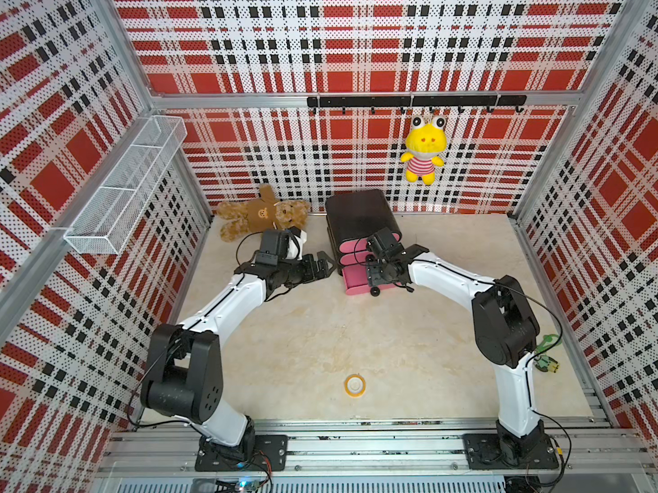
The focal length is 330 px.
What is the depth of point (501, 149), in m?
1.075
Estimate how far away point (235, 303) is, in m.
0.551
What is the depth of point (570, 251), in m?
1.006
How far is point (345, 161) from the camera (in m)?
1.119
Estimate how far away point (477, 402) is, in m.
0.832
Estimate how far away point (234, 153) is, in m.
1.080
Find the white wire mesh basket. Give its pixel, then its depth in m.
(109, 218), 0.710 m
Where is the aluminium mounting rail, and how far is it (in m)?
(328, 449), 0.765 m
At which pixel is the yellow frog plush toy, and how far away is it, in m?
(425, 138), 0.930 m
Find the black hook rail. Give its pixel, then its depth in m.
(373, 105), 0.900 m
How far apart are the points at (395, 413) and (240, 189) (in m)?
0.901
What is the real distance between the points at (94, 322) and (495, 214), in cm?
128.2
